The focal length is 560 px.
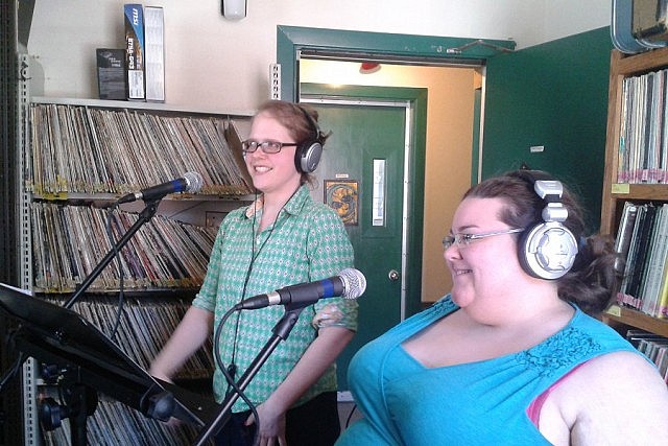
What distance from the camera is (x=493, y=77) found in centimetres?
271

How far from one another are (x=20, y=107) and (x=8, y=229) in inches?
17.1

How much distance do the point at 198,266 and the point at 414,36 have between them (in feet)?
4.77

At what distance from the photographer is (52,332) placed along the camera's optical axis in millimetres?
1126

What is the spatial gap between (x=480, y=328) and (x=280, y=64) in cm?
170

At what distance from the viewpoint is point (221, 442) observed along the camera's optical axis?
4.93 ft

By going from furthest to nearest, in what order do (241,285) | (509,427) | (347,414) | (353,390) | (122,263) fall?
(347,414), (122,263), (241,285), (353,390), (509,427)

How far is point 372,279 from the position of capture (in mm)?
3623

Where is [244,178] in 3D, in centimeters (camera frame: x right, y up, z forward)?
(-36, 18, 223)

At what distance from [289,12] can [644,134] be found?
1.60 meters

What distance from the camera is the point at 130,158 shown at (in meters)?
2.12

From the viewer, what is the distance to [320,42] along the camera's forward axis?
2525 mm

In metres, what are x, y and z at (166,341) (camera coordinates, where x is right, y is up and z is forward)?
(-0.66, -0.46, 2.20)

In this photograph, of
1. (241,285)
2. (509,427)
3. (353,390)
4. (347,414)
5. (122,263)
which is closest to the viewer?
(509,427)

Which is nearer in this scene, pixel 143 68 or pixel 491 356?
pixel 491 356

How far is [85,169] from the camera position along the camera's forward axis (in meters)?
2.06

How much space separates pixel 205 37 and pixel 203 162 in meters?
0.61

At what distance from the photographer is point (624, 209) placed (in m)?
1.56

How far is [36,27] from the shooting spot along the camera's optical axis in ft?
7.38

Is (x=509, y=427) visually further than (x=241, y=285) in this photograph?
No

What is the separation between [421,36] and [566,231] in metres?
1.87

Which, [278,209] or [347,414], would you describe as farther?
[347,414]

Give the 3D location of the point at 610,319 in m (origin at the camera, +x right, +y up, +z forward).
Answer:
(0.80, -0.28, 1.63)
